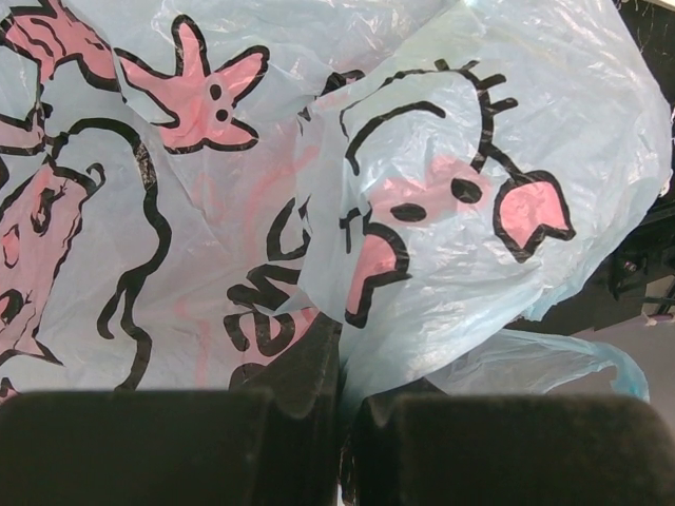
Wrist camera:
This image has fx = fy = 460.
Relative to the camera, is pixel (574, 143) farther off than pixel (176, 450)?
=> Yes.
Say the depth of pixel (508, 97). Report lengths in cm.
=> 10.0
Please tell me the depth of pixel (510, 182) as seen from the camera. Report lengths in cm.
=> 9.5
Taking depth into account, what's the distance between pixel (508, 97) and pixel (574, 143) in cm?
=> 1.9
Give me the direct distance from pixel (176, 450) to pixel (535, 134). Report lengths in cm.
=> 9.6
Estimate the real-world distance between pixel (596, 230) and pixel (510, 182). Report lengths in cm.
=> 2.5
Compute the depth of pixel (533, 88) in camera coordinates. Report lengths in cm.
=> 10.2
